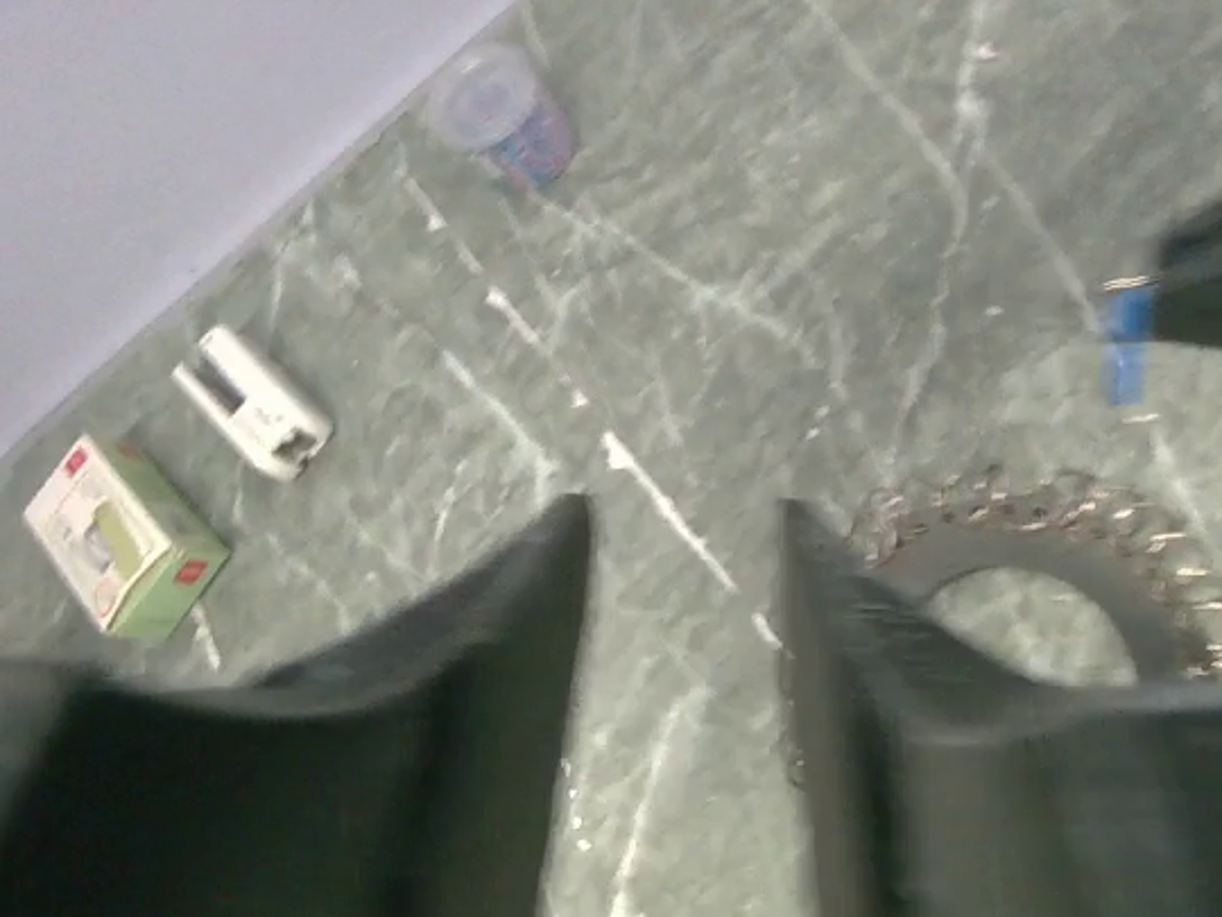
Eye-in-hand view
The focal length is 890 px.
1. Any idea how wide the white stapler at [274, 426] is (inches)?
The white stapler at [274, 426]: about 1.6 inches.
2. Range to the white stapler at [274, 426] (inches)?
Roughly 17.6 inches from the viewpoint.
